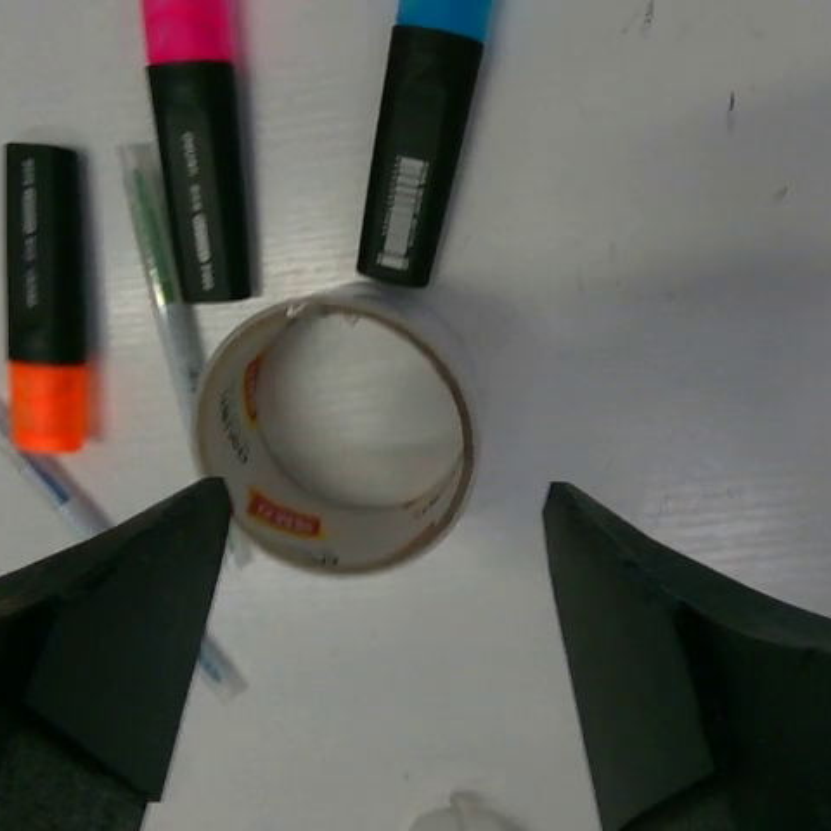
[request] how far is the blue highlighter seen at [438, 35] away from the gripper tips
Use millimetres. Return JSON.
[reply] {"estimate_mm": 132}
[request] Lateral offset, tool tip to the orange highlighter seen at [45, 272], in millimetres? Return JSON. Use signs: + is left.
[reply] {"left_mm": 117}
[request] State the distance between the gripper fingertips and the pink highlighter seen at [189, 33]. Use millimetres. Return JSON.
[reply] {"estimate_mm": 151}
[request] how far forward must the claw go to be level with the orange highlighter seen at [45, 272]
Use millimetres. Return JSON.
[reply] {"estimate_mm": 98}
